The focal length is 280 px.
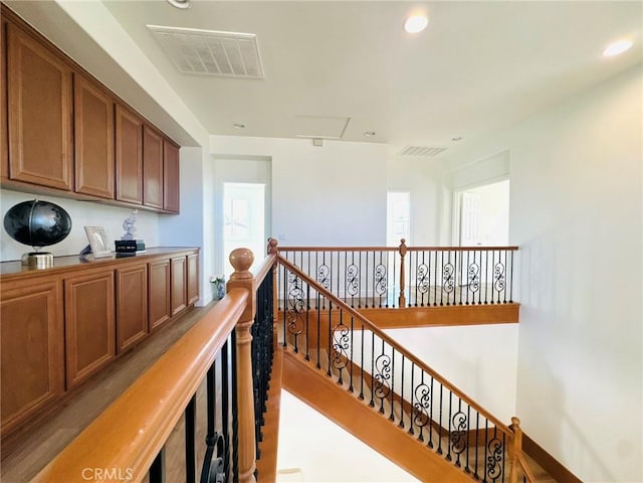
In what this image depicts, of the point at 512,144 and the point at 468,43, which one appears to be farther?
the point at 512,144

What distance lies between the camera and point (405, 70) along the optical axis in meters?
2.64

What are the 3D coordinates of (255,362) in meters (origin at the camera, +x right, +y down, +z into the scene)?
(-0.30, 0.55, 1.26)

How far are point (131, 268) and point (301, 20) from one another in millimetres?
2577

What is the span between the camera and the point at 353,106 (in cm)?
336

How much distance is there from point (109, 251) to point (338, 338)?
2786mm

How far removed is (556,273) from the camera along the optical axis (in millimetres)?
3393

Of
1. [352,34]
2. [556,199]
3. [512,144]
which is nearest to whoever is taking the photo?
[352,34]

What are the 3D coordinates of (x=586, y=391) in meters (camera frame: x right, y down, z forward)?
(2.94, 1.67, 3.06)

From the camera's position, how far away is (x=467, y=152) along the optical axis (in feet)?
16.5

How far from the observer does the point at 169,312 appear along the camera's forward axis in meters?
3.32

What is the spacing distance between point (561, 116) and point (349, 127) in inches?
101

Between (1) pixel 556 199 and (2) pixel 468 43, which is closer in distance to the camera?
(2) pixel 468 43

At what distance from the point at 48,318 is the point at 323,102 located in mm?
3148

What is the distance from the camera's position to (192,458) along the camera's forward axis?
572 millimetres

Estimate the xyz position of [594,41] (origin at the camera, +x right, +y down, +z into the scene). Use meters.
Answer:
(2.25, -1.64, 2.27)

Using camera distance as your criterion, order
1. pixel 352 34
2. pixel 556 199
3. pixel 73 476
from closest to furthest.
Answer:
1. pixel 73 476
2. pixel 352 34
3. pixel 556 199

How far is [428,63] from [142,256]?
131 inches

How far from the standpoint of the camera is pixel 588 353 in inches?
119

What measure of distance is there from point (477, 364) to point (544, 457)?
45.7 inches

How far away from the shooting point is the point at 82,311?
2027mm

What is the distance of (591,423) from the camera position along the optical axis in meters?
2.99

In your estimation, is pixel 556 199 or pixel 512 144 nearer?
pixel 556 199
